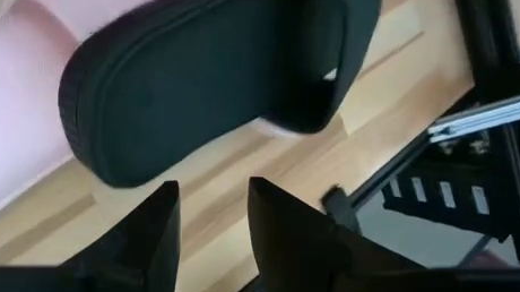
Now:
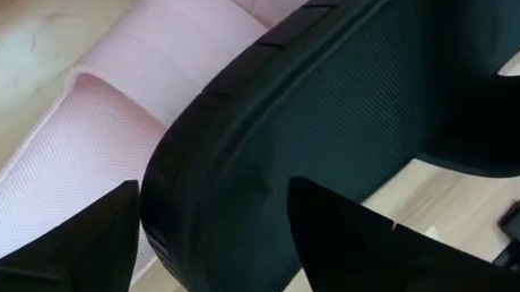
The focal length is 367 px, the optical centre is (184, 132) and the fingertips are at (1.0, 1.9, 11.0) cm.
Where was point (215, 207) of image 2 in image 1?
[112, 90]
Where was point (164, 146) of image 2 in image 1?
[76, 56]
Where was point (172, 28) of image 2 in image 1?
out of view
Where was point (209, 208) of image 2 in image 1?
[108, 88]
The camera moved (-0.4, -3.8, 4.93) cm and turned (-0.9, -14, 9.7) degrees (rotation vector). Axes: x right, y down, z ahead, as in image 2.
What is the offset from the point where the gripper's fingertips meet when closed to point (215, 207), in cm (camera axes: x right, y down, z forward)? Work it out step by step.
Same point in image 1: (112, 90)
Lens distortion: small
With the camera's turn undone = (112, 90) rotated by (0.9, 14, -9.7) degrees = (196, 90)
Disparity in y = 90 - 207 = -117 px
Pixels from centre = 90 - 132 = -42 px
Depth = (focal length × move down - pixels from centre × move ahead) / disparity = (367 × (-3.8) - (-42) × 4.93) / (-117) = (-1394.6 - (-207.06)) / (-117) = -1187.54 / (-117) = 10.1 cm
Right of the camera = (x - centre x) × depth / focal length = (215 - 184) × 10.1 / 367 = 0.9 cm
Down from the camera = (y - centre y) × depth / focal length = (207 - 132) × 10.1 / 367 = 2.1 cm
Offset = (right, down, depth) - fingertips = (0.9, 2.1, 10.1) - (1.0, 1.9, 11.0) = (-0.1, 0.2, -0.9) cm
Would closing now pinch that exact spot? yes
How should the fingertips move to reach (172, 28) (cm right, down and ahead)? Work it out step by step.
Same point in image 1: out of view, so can't triangulate
Depth ≈ 15.7 cm
Right of the camera = (x - centre x) × depth / focal length = (172 - 184) × 15.7 / 367 = -0.5 cm
Down from the camera = (y - centre y) × depth / focal length = (28 - 132) × 15.7 / 367 = -4.4 cm
Offset = (right, down, depth) - fingertips = (-0.5, -4.4, 15.7) - (1.0, 1.9, 11.0) = (-1.5, -6.3, 4.7) cm
Would closing now pinch that exact spot? no
